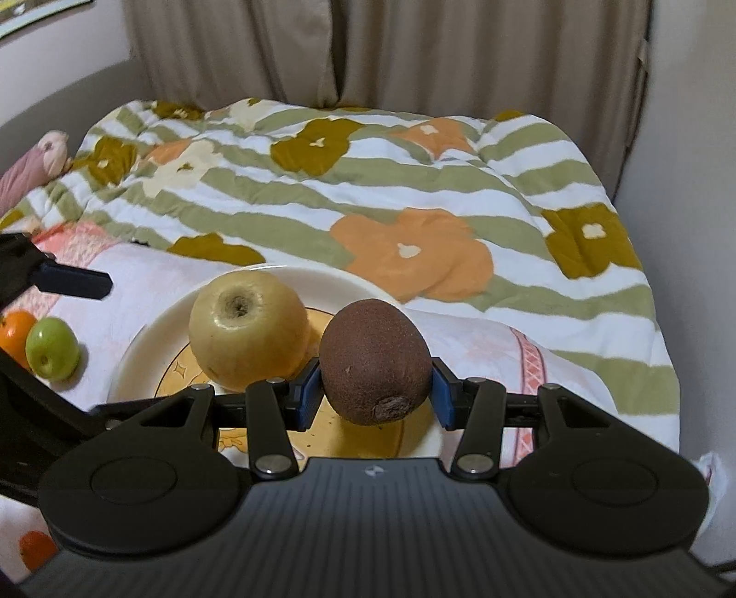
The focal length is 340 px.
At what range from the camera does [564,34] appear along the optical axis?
2.463ft

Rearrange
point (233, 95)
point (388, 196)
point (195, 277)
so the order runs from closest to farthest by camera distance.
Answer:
point (195, 277) → point (388, 196) → point (233, 95)

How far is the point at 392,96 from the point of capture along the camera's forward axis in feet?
3.607

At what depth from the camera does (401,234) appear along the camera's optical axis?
59.9 centimetres

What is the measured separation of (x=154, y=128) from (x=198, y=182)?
0.622 metres

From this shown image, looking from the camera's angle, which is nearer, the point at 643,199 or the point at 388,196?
the point at 388,196

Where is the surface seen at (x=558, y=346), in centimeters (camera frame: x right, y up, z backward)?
(24.5, -8.4, -39.8)

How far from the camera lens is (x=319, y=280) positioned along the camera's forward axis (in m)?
0.235

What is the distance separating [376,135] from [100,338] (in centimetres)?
71.7

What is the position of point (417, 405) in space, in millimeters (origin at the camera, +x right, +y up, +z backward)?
(17, -45, -121)

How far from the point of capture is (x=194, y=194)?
29.22 inches

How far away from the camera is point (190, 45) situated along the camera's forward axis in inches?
42.99

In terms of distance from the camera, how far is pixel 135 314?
0.248 metres

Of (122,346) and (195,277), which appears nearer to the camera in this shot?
(122,346)

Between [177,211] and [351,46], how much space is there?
0.767 m

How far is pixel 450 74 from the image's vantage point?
995 mm

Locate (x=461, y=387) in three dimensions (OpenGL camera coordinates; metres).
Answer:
(0.028, -0.033, -0.103)

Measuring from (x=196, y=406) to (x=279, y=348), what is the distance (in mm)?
99

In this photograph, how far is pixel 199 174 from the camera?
0.781m

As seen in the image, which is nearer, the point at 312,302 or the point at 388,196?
the point at 312,302

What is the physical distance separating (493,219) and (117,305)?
578mm

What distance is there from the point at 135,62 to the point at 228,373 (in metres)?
1.829

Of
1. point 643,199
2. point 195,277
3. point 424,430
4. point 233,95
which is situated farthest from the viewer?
point 233,95
